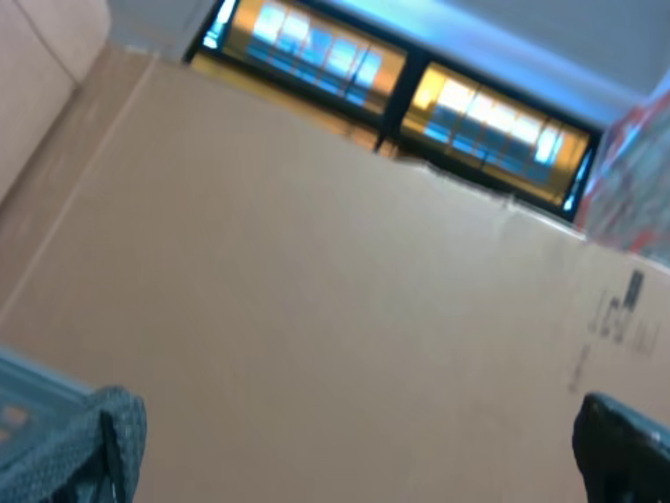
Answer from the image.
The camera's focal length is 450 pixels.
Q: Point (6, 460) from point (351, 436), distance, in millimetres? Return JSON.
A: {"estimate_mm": 660}
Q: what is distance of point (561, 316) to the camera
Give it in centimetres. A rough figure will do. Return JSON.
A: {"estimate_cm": 72}
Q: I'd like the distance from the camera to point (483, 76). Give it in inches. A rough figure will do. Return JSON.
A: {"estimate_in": 119}
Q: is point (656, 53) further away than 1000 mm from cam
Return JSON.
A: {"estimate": true}
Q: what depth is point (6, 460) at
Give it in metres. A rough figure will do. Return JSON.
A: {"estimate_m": 0.07}
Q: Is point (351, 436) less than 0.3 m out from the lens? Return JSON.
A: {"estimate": false}
